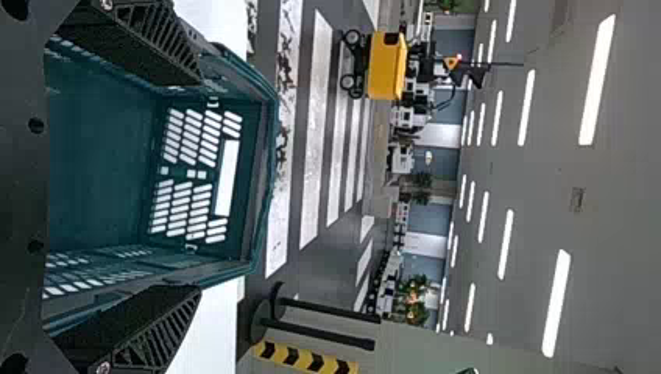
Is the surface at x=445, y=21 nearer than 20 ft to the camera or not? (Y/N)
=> N
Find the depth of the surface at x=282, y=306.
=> 9.7 ft
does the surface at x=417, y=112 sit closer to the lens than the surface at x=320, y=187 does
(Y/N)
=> N
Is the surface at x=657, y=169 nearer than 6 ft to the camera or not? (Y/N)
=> N
